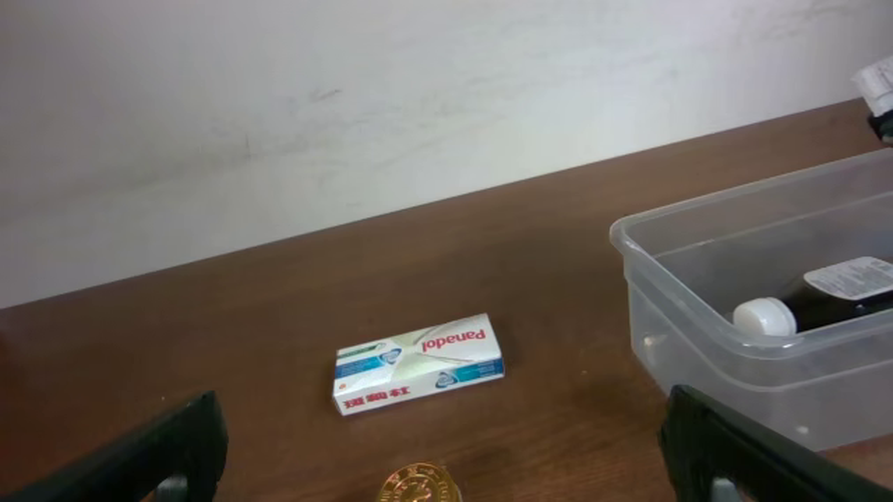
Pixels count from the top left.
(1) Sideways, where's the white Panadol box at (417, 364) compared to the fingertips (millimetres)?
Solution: Around 22 millimetres to the left.
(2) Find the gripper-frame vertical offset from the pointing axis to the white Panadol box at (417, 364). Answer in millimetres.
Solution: Move 144 millimetres down.
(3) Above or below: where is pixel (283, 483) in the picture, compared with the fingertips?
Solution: Pixel (283, 483) appears below the fingertips in the picture.
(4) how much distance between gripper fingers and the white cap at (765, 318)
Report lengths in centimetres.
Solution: The gap is 28 centimetres.
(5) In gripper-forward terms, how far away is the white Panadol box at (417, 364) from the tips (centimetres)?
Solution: That'd be 19 centimetres.
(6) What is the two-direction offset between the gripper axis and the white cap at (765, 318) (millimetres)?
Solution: Move the gripper 203 millimetres to the right and 93 millimetres down.
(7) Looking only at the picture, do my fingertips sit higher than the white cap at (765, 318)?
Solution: No.
